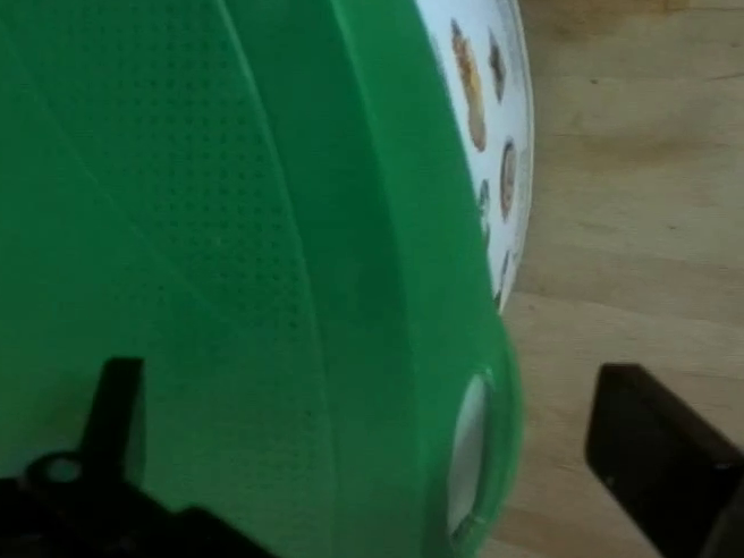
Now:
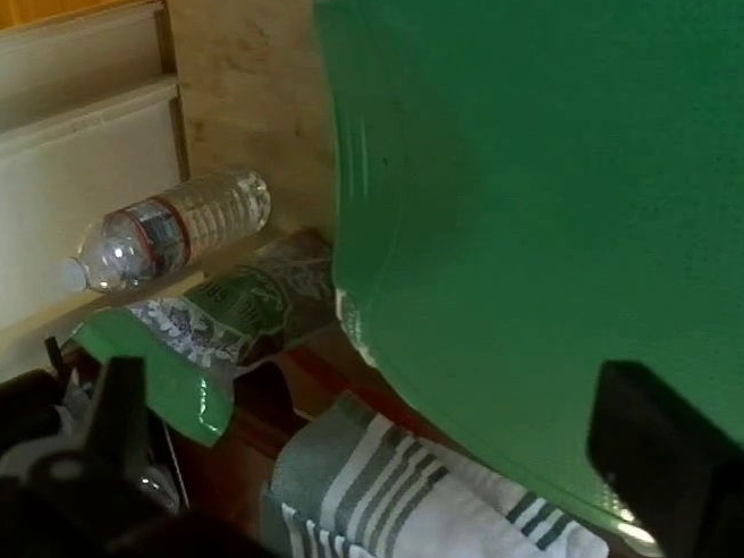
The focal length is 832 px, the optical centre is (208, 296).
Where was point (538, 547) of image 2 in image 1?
out of view
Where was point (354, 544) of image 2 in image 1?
out of view
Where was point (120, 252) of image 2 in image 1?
out of view
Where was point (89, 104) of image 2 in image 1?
out of view
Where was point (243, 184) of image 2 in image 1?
out of view
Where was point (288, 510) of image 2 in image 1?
out of view
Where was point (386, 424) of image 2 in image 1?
out of view
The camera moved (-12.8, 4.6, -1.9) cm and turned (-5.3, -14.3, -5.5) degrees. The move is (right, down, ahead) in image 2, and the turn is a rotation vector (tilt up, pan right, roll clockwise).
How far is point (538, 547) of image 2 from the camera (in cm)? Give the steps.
In image 1: out of view, so can't triangulate
Estimated depth: about 47.0 cm
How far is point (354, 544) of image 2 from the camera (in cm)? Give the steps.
In image 1: out of view, so can't triangulate
Estimated depth: about 53.2 cm
